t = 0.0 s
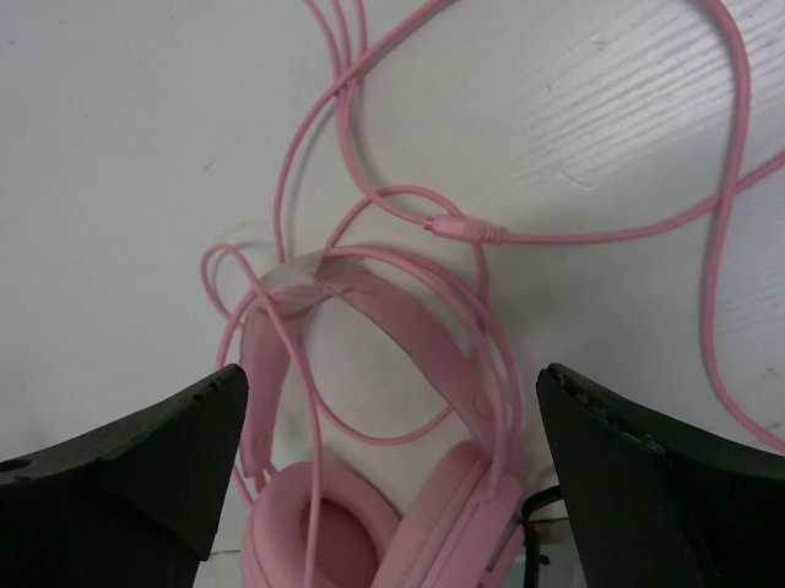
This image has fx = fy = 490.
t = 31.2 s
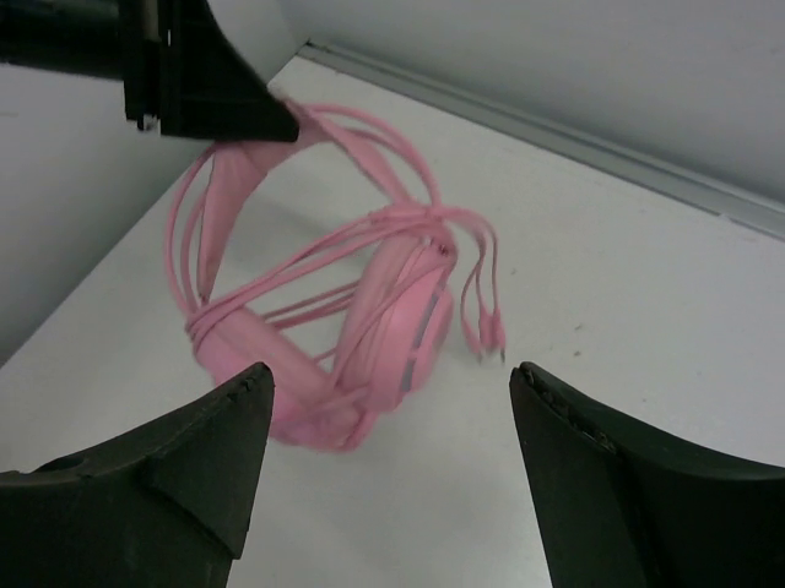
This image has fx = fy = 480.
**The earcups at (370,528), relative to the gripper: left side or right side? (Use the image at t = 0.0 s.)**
Left

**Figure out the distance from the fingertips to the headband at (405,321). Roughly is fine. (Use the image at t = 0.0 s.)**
9 cm

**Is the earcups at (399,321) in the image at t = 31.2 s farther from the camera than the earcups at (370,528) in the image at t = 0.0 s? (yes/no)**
No

